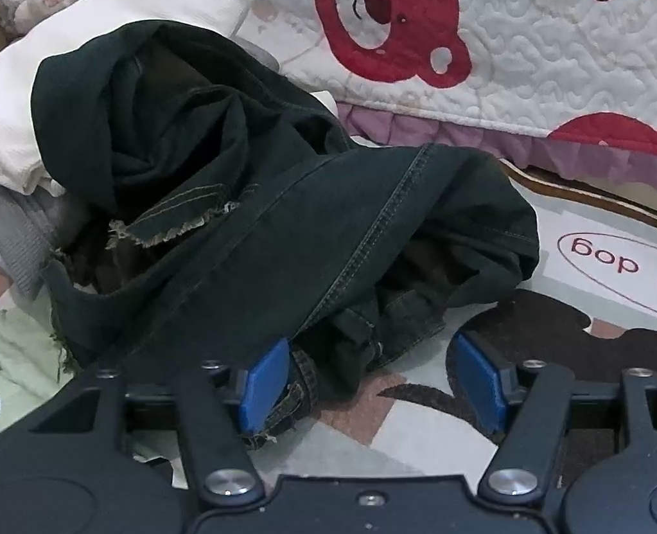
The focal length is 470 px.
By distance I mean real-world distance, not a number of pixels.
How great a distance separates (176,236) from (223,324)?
0.236ft

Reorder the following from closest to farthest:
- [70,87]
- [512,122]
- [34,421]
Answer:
[34,421] < [70,87] < [512,122]

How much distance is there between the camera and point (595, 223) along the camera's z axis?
48.5 centimetres

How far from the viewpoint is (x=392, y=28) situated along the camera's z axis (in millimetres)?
527

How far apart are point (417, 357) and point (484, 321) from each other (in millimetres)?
72

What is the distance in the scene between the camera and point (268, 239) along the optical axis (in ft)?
1.042

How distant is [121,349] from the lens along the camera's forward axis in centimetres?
30.2

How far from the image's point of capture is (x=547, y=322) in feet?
1.315

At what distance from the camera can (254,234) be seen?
1.033ft

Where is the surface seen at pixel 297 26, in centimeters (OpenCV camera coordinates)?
(-4.8, -33.2, 59.9)

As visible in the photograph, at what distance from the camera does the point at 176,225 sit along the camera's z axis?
32.4 centimetres

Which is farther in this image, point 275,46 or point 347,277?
point 275,46

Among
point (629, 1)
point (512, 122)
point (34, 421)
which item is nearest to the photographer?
point (34, 421)

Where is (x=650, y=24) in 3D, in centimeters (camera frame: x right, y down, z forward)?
(32.0, -24.3, 35.1)

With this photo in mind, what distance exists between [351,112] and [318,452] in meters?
0.443

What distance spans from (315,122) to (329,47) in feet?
0.858

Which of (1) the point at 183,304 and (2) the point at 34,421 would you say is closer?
(2) the point at 34,421

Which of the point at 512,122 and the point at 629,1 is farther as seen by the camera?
the point at 512,122

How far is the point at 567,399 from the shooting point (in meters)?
0.079

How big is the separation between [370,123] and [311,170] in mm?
296

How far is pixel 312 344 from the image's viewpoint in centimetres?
34.8

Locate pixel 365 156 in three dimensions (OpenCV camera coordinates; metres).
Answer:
(0.027, -0.083, 0.352)

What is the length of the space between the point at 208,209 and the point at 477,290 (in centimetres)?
22.0
